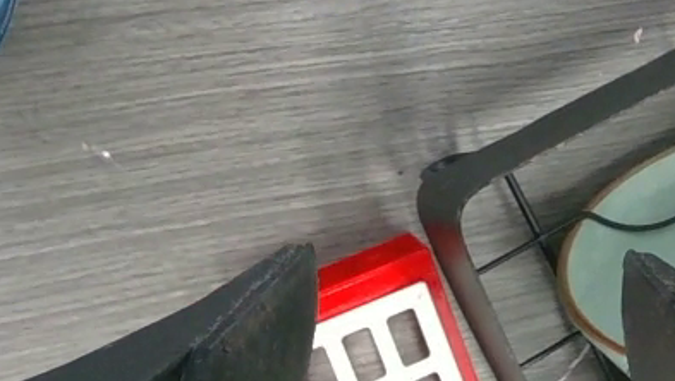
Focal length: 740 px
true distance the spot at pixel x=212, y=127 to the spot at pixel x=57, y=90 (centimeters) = 5
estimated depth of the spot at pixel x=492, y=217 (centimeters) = 26
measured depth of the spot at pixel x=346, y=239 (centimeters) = 25
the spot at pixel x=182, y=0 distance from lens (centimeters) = 24
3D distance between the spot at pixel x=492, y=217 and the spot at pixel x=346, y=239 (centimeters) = 5
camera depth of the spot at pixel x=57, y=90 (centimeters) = 24
